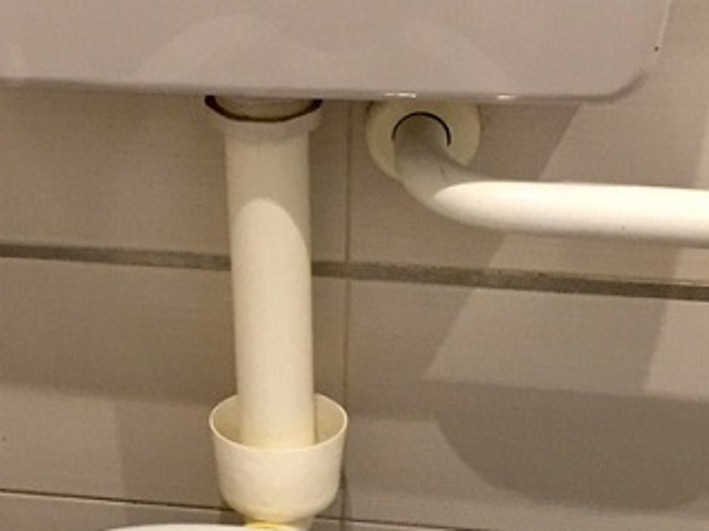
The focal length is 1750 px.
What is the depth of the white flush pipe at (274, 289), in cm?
102.3
